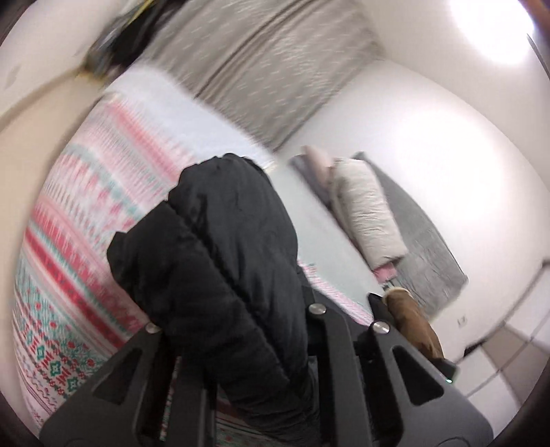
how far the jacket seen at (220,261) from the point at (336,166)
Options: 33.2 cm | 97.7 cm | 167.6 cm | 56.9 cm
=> 167.6 cm
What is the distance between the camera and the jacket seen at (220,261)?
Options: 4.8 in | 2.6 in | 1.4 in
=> 2.6 in
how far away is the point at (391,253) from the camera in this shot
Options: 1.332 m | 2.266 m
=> 1.332 m
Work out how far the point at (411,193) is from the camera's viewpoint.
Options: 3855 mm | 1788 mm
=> 1788 mm
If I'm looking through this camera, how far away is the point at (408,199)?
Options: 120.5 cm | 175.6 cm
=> 175.6 cm
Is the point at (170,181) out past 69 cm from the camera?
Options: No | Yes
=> No
